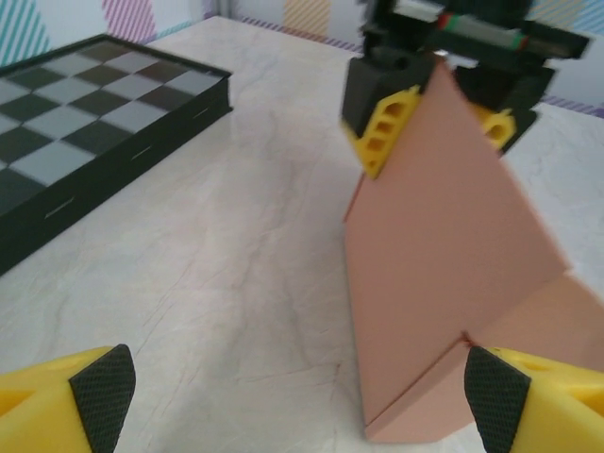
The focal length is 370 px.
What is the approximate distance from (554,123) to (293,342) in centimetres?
45.0

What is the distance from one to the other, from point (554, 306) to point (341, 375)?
0.14 meters

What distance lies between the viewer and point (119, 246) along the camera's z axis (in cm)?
26.4

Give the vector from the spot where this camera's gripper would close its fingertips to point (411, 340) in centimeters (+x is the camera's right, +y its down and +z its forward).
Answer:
(4.7, 1.2, 6.1)

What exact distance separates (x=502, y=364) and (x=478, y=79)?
178 millimetres

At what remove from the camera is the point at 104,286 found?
24.0cm

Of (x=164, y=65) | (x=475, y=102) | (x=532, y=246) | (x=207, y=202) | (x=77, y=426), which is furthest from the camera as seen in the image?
(x=164, y=65)

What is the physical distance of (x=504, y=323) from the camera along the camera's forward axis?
10.8cm

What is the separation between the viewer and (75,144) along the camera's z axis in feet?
0.91

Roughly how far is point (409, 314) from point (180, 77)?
1.071 ft

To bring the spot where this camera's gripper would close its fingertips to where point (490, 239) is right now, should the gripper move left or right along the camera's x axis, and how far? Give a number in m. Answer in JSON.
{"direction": "right", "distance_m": 0.061}

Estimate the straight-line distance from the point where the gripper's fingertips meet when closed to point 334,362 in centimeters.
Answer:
13.3

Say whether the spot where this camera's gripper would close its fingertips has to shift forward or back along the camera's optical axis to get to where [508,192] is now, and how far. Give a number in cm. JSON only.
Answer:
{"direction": "forward", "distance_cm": 2.1}

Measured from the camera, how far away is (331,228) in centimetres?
29.4

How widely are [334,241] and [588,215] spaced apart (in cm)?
24.3

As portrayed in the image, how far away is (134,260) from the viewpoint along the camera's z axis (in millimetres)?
257

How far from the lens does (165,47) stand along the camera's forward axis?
523mm

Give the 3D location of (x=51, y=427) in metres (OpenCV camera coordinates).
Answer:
(-0.042, 0.035, 0.063)

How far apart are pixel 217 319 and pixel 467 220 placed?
6.31 inches

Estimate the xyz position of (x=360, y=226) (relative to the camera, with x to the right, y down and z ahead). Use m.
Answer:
(0.042, -0.001, 0.243)

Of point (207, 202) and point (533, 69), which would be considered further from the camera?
point (207, 202)

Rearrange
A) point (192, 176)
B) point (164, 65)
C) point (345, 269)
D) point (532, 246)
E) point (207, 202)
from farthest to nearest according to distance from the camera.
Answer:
point (164, 65), point (192, 176), point (207, 202), point (345, 269), point (532, 246)

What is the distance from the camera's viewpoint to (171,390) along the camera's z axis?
19.8cm

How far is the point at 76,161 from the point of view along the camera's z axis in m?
0.26

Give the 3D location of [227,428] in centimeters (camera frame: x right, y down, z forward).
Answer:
(-3.5, 10.2, 18.7)

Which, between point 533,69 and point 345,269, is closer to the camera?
point 533,69

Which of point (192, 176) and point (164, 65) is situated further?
point (164, 65)
